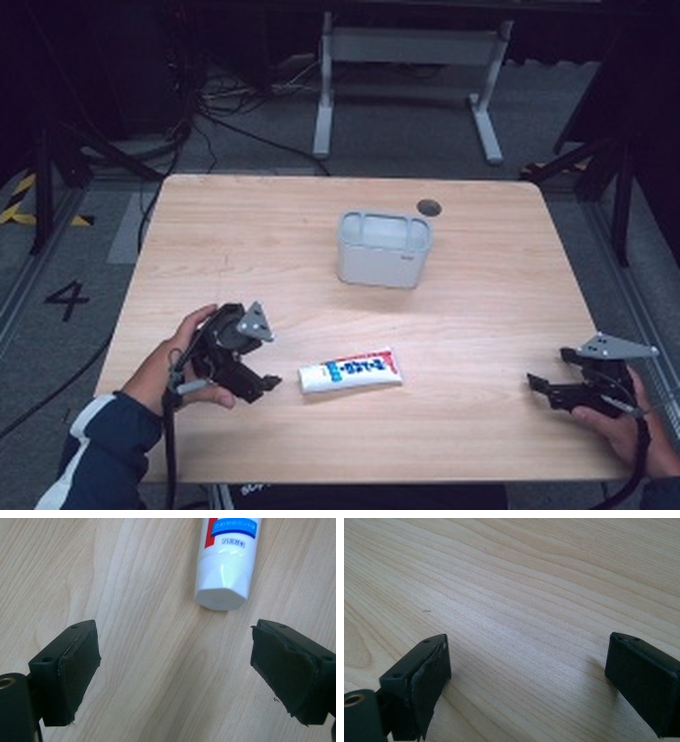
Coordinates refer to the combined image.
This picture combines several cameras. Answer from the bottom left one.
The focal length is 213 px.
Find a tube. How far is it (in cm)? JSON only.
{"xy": [227, 562], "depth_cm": 13.7}
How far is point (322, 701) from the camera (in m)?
0.069
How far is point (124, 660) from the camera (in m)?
0.168
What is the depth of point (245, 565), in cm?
13.8
